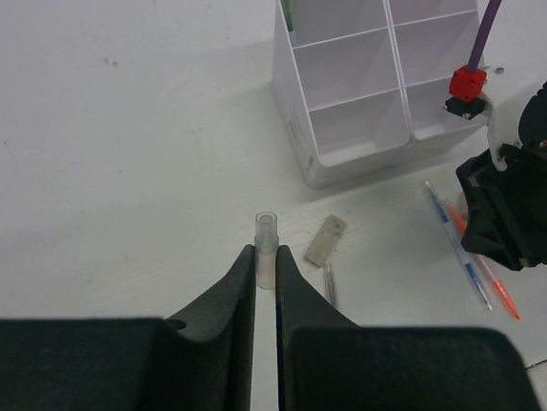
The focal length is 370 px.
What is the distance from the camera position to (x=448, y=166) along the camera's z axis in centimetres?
42.3

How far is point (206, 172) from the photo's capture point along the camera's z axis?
40.1 cm

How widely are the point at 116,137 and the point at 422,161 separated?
0.342 meters

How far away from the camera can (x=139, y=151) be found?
0.402 metres

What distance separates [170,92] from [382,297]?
0.323 meters

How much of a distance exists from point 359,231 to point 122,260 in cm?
24.3

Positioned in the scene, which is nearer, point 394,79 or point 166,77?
point 394,79

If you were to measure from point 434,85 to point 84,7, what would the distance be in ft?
1.349

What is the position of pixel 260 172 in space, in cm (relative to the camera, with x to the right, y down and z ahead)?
(-1.4, -3.6, 40.5)

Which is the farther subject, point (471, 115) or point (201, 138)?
point (201, 138)

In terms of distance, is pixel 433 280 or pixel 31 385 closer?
pixel 31 385

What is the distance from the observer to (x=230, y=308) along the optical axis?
0.087 m

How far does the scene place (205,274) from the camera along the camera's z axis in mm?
370

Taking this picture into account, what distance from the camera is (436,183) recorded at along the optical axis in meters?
0.416

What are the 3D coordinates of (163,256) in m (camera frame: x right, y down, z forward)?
(-0.109, 0.051, 0.372)

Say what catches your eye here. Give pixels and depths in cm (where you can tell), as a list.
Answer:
- clear tube (266, 238)
- white organizer (302, 141): 36.8 cm

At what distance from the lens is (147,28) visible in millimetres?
447

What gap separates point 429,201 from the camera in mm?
408
